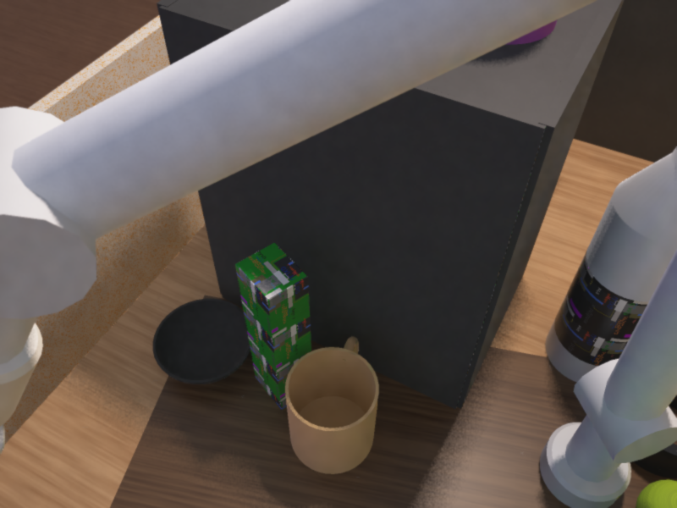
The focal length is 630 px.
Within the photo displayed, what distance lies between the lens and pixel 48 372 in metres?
0.861

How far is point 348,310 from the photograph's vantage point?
64.7cm

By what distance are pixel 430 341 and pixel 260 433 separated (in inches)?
8.03

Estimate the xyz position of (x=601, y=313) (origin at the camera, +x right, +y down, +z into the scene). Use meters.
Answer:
(0.256, 0.058, 0.610)

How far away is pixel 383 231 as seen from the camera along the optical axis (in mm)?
535

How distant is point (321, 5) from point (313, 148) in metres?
0.302

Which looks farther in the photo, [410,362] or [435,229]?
[410,362]

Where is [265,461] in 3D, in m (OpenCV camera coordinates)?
(-0.074, 0.210, 0.634)

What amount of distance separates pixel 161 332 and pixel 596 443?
0.459 metres

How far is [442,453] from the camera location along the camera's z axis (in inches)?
25.25

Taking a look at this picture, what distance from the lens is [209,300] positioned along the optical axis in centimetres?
72.8

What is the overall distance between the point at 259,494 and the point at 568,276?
0.463 meters

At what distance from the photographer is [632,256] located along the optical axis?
1.790ft

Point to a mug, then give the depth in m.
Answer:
(332, 402), 0.674 m

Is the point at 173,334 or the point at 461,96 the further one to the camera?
the point at 173,334

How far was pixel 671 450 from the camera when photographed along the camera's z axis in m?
0.596

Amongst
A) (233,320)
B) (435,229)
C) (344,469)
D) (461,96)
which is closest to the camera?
(461,96)

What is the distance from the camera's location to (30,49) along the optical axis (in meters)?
2.445
